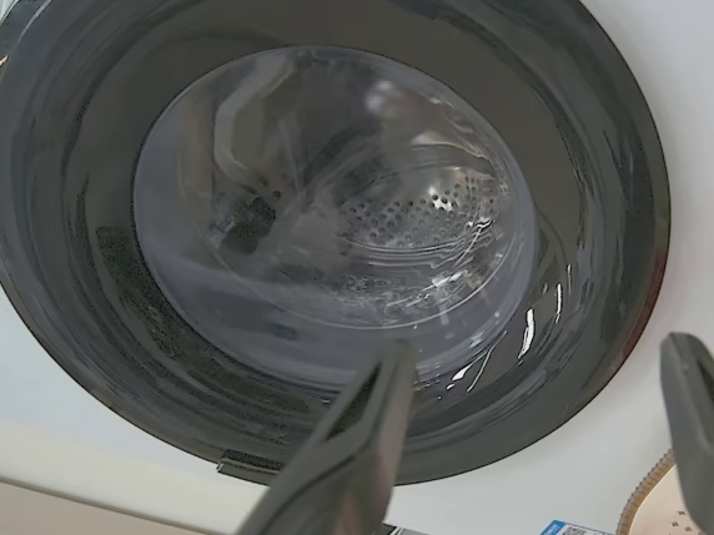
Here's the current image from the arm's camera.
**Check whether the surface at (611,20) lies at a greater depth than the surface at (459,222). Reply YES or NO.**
NO

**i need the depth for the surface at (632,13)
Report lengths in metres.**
0.401m

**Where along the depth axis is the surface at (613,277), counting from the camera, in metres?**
0.467m

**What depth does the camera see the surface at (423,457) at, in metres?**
0.582m

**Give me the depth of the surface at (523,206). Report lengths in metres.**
0.483m

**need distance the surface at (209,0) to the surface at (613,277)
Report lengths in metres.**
0.338m

